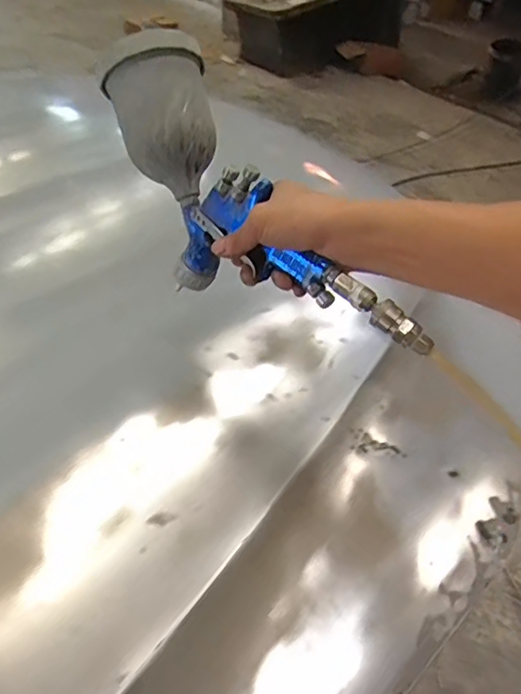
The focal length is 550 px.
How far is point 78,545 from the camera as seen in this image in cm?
47.9

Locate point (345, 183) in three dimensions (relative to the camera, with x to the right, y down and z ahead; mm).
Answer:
(180, -347, 1174)

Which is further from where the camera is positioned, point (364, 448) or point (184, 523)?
point (364, 448)

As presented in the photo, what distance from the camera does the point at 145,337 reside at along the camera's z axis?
64.2 cm

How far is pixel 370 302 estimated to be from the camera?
0.432 metres

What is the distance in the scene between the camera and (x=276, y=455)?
55.7 cm

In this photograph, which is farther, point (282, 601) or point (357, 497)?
point (357, 497)

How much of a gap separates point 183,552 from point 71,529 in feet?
0.332

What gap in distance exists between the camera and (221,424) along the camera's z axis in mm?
565

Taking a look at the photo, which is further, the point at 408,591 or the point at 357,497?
the point at 357,497

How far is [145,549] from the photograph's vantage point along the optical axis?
0.480m

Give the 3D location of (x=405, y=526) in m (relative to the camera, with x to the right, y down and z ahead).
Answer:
(0.142, 0.177, 0.543)

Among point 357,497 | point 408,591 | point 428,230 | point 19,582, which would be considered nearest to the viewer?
point 428,230

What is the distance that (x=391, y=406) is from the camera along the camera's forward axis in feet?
2.069

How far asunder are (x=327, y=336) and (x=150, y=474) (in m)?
0.268

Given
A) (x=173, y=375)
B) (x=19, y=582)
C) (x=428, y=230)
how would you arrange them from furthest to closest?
(x=173, y=375), (x=19, y=582), (x=428, y=230)

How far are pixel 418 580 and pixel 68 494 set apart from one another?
33.2 cm

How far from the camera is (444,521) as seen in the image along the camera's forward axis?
1.806ft

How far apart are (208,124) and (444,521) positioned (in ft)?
1.487

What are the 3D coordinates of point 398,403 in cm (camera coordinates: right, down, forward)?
(15.8, 6.5, 63.4)

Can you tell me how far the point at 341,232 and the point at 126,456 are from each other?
0.291 meters

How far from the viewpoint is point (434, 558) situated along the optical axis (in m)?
0.528

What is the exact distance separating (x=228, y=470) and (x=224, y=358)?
0.141 meters
